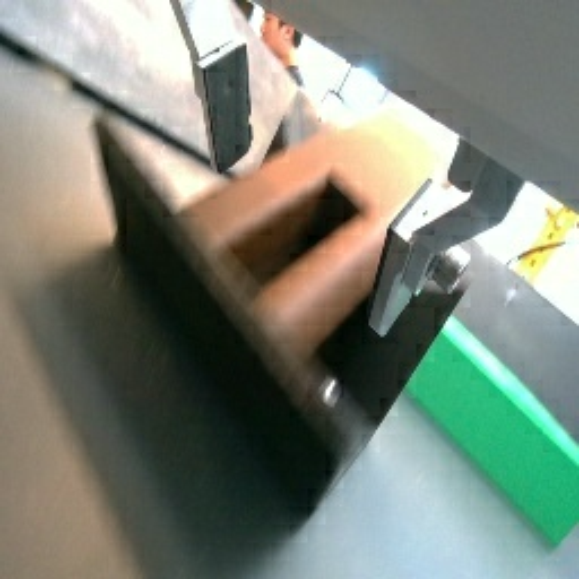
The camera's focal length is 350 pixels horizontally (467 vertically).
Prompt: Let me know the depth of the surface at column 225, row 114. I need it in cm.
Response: Maybe 15.7cm.

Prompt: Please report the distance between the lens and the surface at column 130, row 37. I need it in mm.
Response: 321mm or so.

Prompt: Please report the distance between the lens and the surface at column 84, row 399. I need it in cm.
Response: About 9.0cm.

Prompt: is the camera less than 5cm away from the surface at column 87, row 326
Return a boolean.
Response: false

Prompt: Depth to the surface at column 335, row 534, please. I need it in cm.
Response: Depth: 11.5cm.

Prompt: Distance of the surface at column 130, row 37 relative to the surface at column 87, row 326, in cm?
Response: 29.2cm or so.

